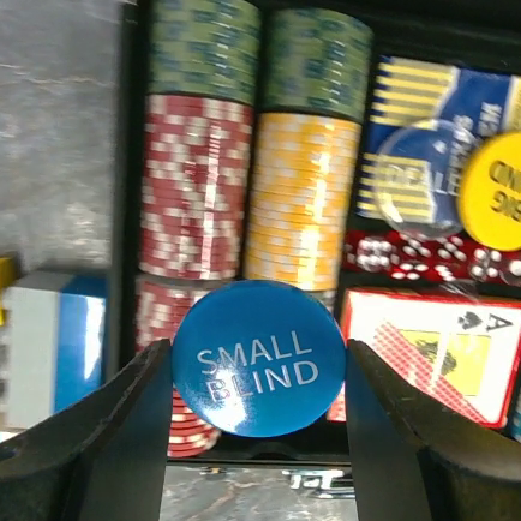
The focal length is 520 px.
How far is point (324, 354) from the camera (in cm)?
12.6
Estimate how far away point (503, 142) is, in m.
0.214
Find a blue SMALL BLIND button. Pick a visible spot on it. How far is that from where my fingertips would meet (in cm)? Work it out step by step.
Where the fingertips would meet: at (260, 354), depth ≈ 14.9 cm
Blue SMALL BLIND button: at (257, 353), depth ≈ 12.7 cm
Forward = object depth − fingertip depth = 12.7 − 14.9 = -2.2 cm
Right of the fingertips ≈ 0.0 cm
Down from the fingertips ≈ -0.3 cm
Straight-line distance = √(forward² + right² + down²) = √((-2.2)² + 0.0² + (-0.3)²) = 2.2 cm
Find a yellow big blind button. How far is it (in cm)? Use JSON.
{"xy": [511, 180], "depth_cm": 21.8}
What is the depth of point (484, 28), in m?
0.198
